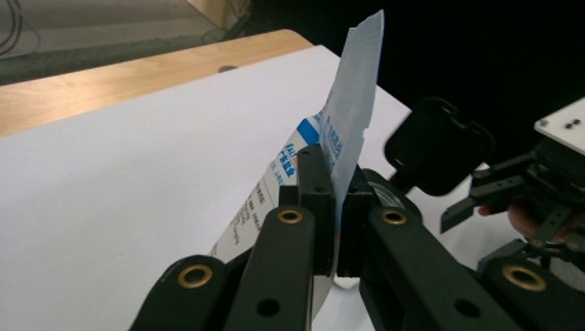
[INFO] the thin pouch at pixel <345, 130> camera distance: 9 centimeters.
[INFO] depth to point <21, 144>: 27 centimeters.
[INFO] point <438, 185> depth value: 27 centimeters.
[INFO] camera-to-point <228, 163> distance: 34 centimeters.
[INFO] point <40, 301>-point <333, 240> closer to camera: Point <333, 240>.
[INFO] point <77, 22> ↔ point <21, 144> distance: 160 centimeters.
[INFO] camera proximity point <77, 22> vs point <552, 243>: Point <552, 243>.
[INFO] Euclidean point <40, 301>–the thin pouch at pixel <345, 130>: 24 centimeters.
